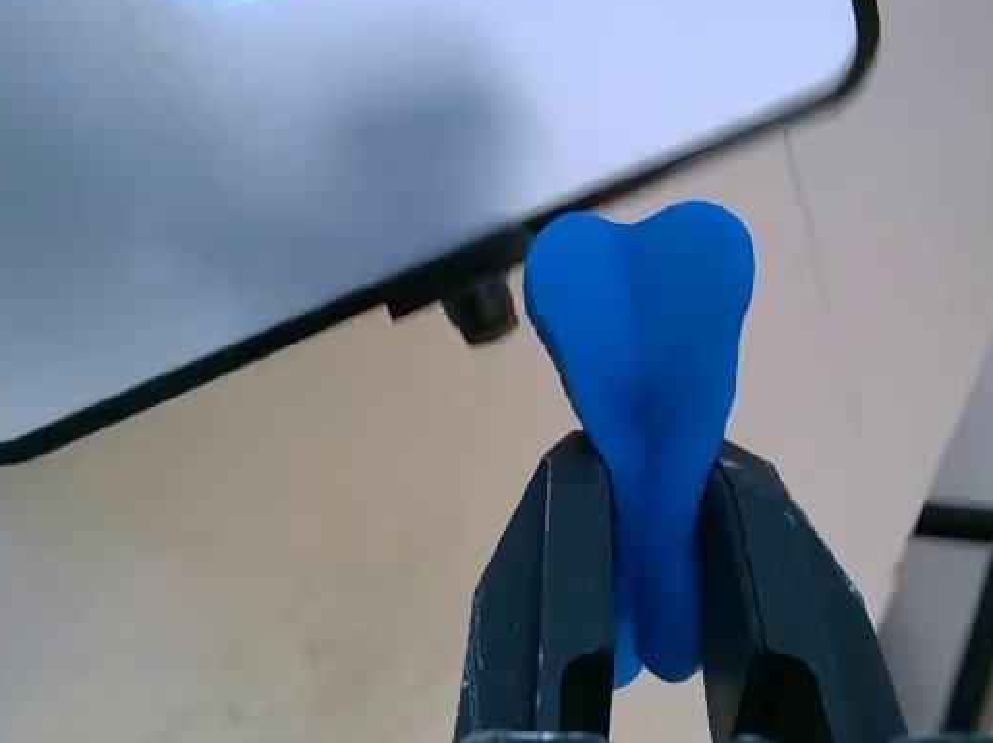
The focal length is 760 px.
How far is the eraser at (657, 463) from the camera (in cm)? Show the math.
Real size ~ 6.5 cm
Opposite edges: (635, 222), (677, 682)
Apparent size = sqrt((677 - 635)**2 + (682 - 222)**2) = 462 px
Distance from the camera = focal length * real size / apparent size = 760 * 6.5 / 462 = 10.7 cm
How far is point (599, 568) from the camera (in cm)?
8.5
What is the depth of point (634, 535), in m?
0.106
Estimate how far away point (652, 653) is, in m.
0.107
